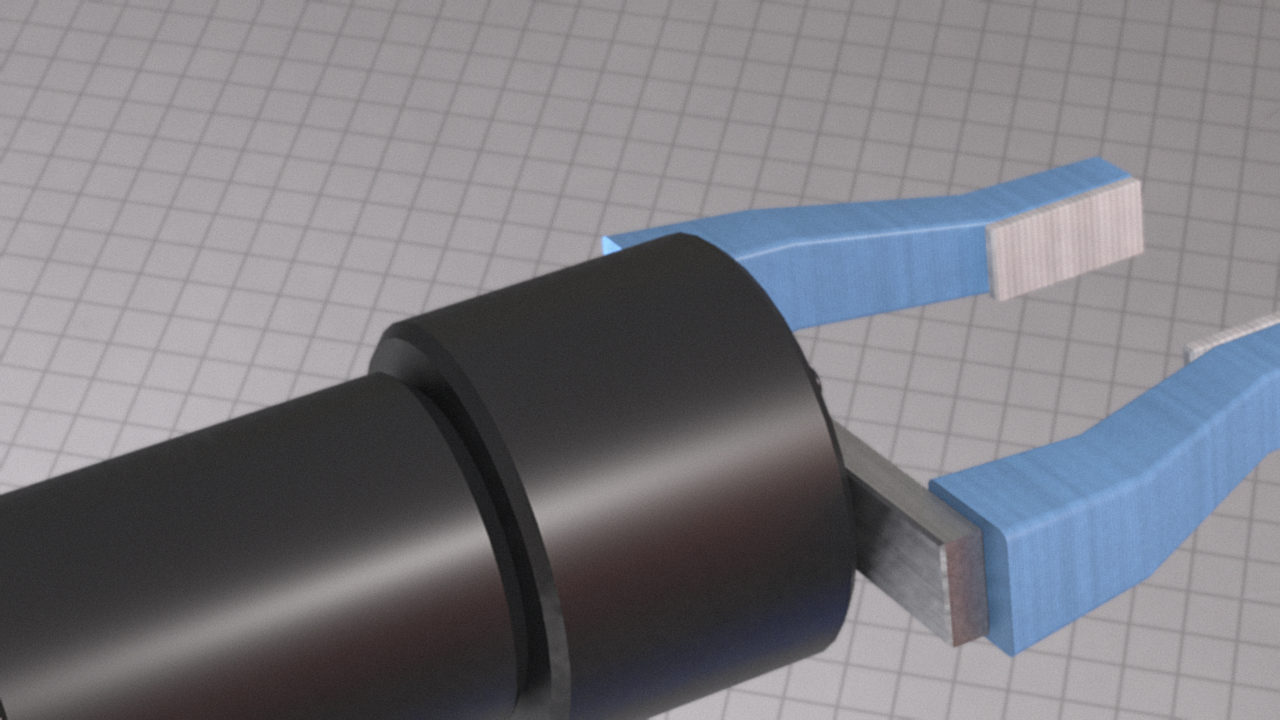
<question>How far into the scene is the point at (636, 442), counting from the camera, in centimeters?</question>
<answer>The point at (636, 442) appears at a camera distance of 38.1 centimeters.</answer>
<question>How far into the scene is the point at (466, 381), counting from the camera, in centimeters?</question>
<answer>The point at (466, 381) appears at a camera distance of 38.2 centimeters.</answer>
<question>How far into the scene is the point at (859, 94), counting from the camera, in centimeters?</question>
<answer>The point at (859, 94) appears at a camera distance of 102.6 centimeters.</answer>
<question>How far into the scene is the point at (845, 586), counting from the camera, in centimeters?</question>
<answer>The point at (845, 586) appears at a camera distance of 39.7 centimeters.</answer>
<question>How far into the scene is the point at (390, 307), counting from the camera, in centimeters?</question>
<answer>The point at (390, 307) appears at a camera distance of 96.4 centimeters.</answer>
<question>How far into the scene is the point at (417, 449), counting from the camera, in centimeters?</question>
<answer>The point at (417, 449) appears at a camera distance of 38.1 centimeters.</answer>
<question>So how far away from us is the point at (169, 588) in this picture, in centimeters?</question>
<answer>In this image, the depth of the point at (169, 588) is roughly 36.6 centimeters.</answer>
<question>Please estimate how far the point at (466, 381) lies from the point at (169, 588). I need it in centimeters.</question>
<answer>Measured point to point, the point at (466, 381) and the point at (169, 588) are 4.4 centimeters apart.</answer>
